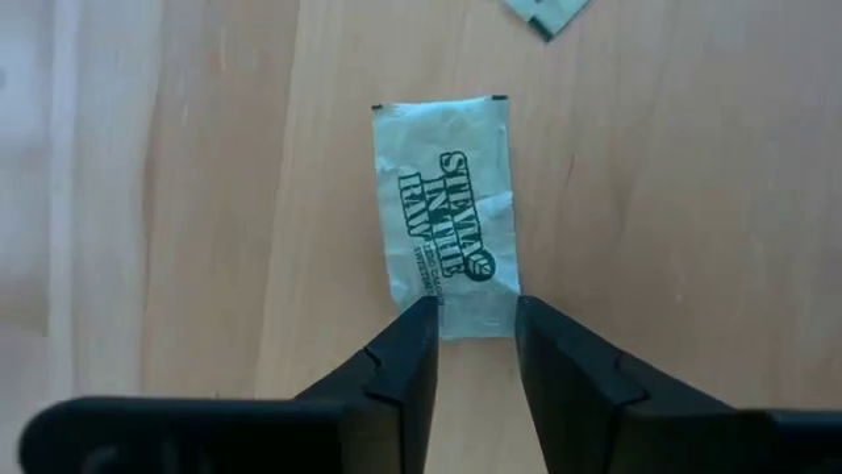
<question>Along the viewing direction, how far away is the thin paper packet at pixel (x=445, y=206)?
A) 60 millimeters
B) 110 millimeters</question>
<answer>B</answer>
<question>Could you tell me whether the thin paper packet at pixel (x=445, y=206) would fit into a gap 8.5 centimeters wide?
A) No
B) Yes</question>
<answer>B</answer>
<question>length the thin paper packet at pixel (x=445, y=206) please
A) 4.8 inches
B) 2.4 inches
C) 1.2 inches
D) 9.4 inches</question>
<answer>B</answer>
